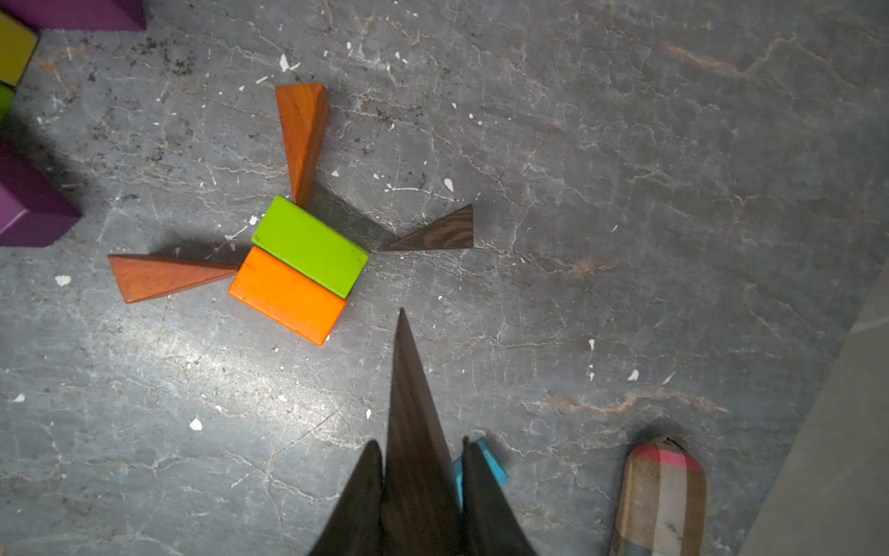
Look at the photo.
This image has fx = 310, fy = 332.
Question: How wide should I open the fingers to get around the orange brick (centimeters)?
Answer: 2.9 cm

Question: So how far away from us is the orange brick in this picture (centimeters)?
Answer: 17.8 cm

